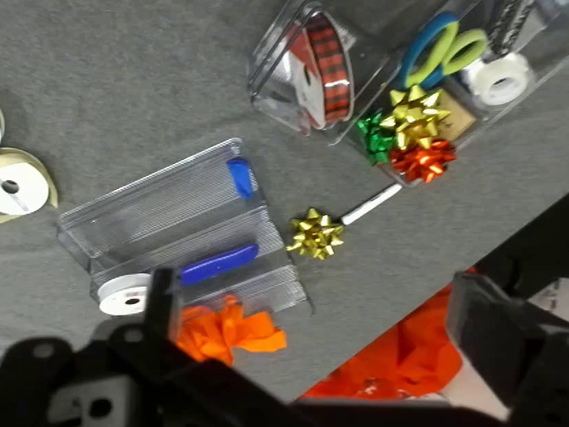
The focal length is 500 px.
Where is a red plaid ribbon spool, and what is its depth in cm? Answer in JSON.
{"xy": [331, 58], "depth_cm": 41.6}
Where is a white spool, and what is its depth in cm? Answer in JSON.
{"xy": [498, 78], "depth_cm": 50.7}
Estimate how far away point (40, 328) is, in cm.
77.5
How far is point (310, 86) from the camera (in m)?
0.430
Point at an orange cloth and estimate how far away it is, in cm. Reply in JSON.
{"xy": [215, 332], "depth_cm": 64.7}
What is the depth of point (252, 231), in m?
0.640
